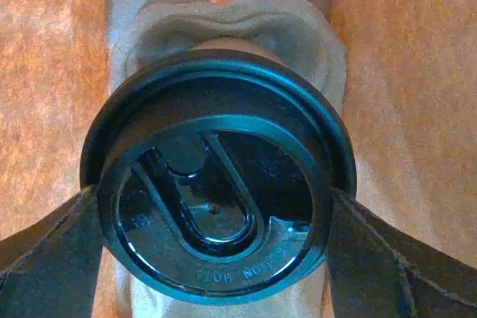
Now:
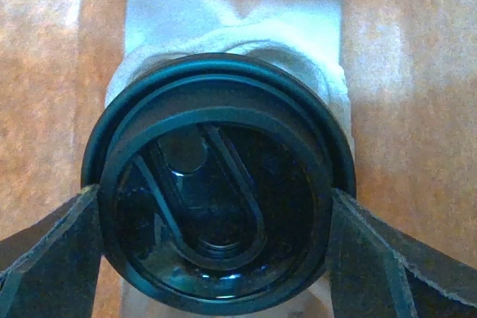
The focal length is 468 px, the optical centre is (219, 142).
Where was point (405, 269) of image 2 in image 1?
on the gripper
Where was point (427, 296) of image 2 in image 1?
on the gripper
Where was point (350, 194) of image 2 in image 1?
on the gripper
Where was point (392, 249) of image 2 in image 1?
on the gripper
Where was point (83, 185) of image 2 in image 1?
on the gripper
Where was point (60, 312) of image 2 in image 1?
on the gripper
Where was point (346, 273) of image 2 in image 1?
on the gripper
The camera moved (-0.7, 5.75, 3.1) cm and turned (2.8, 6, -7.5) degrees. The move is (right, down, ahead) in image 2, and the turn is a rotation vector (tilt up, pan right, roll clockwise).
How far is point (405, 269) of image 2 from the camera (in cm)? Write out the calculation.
Match in image 1: it moves with the camera, so can't triangulate
Depth by eye: about 8.6 cm
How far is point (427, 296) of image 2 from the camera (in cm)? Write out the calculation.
Match in image 1: it moves with the camera, so can't triangulate
Depth by eye: about 7.6 cm
